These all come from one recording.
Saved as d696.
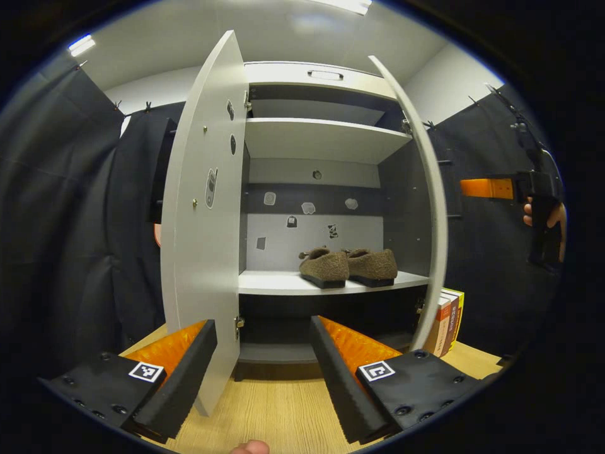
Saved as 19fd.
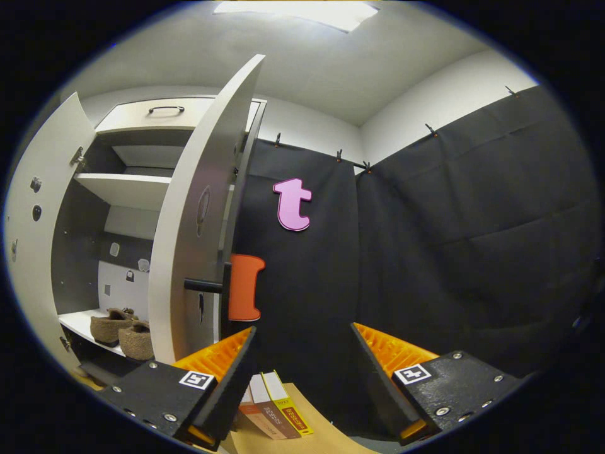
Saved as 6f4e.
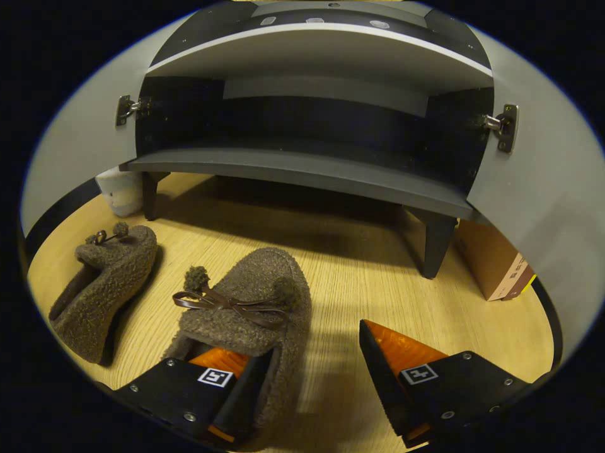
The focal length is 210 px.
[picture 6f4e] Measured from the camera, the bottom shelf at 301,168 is one hundred ninety-six millimetres away.
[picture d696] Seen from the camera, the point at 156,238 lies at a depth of eight hundred thirty-five millimetres.
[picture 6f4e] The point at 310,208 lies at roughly three hundred seventy-two millimetres from the camera.
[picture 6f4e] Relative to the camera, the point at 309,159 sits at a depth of two hundred thirty-two millimetres.
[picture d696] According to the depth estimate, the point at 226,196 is three hundred forty-two millimetres from the camera.
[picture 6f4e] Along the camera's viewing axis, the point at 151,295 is one hundred eighty-three millimetres out.
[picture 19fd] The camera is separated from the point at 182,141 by four hundred fifteen millimetres.
